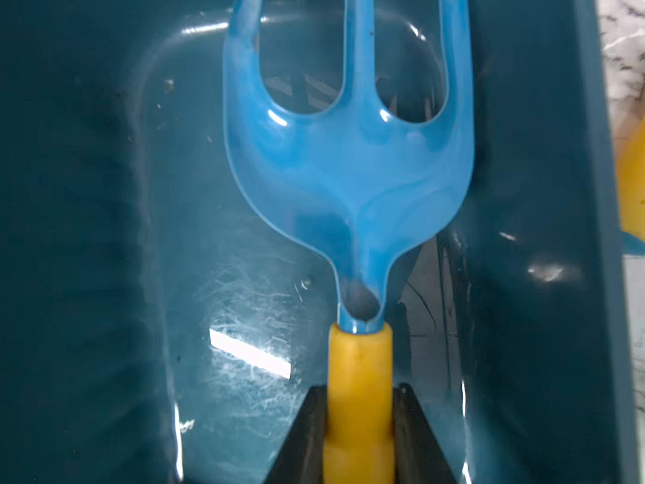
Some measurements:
**Question:** whats the distance gripper tips -> the yellow handle at [358, 469]
Use mm. Tell me briefly.
**Answer:** It measures 23mm.

